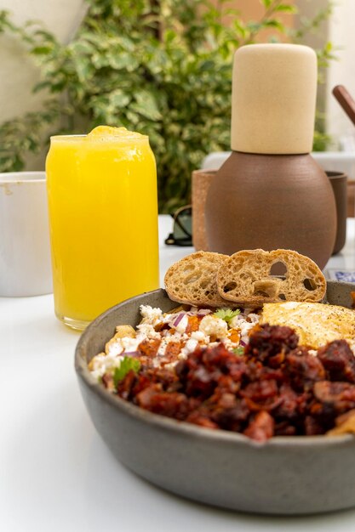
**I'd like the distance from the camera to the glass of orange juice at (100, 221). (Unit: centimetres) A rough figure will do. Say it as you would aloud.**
Sixty-four centimetres.

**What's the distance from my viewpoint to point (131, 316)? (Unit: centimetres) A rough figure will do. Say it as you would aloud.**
Fifty-nine centimetres.

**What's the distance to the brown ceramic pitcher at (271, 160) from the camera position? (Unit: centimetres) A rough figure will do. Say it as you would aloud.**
Seventy-one centimetres.

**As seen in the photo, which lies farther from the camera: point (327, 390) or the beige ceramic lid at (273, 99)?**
The beige ceramic lid at (273, 99).

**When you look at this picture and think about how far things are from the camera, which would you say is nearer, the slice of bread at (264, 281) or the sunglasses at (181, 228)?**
The slice of bread.

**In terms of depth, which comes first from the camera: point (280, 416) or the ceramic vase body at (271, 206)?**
Point (280, 416).

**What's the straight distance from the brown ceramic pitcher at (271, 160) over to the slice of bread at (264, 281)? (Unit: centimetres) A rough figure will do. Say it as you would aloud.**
Thirteen centimetres.

